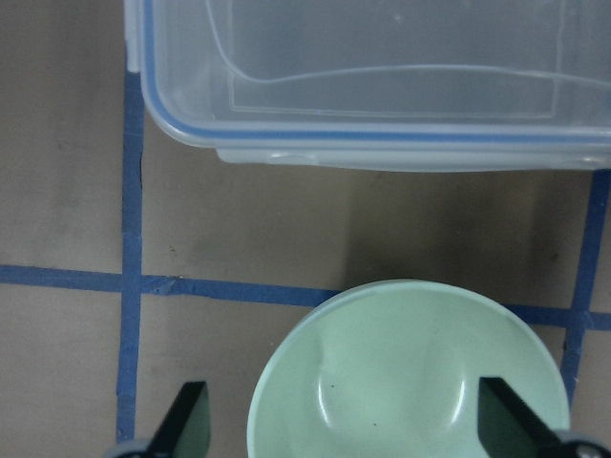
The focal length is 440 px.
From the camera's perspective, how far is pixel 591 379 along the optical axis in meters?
0.242

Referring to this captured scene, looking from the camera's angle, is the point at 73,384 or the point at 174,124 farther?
the point at 73,384

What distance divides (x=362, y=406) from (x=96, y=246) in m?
0.163

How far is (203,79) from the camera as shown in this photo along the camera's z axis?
0.216m

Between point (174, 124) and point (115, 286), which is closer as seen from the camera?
point (174, 124)

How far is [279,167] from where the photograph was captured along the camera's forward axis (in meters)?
0.223

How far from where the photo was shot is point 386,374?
0.768 feet

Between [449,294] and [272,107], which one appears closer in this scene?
[449,294]

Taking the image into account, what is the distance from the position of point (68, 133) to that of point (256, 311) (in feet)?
0.427

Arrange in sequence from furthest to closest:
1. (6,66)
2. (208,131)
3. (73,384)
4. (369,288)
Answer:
(73,384)
(6,66)
(369,288)
(208,131)

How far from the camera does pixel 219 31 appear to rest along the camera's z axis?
0.698 ft

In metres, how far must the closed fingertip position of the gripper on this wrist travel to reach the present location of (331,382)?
0.078

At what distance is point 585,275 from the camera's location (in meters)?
0.233

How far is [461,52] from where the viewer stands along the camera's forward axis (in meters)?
0.216

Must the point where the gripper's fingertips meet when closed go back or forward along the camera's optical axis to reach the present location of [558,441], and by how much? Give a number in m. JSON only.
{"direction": "back", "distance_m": 0.049}

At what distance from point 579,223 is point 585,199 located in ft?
0.041

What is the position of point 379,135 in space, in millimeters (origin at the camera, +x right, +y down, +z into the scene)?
(24, -31, 147)

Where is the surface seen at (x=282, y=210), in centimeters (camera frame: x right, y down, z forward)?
(-1.3, -1.0, 22.7)

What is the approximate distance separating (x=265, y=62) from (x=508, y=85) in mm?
120

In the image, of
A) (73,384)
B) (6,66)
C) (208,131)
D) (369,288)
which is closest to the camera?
(208,131)

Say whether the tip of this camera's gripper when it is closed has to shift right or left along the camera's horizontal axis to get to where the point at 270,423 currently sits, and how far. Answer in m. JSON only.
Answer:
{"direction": "left", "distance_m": 0.028}

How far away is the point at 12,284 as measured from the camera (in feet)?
0.756

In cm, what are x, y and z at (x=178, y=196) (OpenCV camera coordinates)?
(-6.6, -1.7, 22.5)

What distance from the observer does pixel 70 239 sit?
22.7 centimetres

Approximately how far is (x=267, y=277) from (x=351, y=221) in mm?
52

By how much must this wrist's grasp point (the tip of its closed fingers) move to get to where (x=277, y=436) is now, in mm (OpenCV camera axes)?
(-25, 37, 42)

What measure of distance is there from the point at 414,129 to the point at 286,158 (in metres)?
0.045
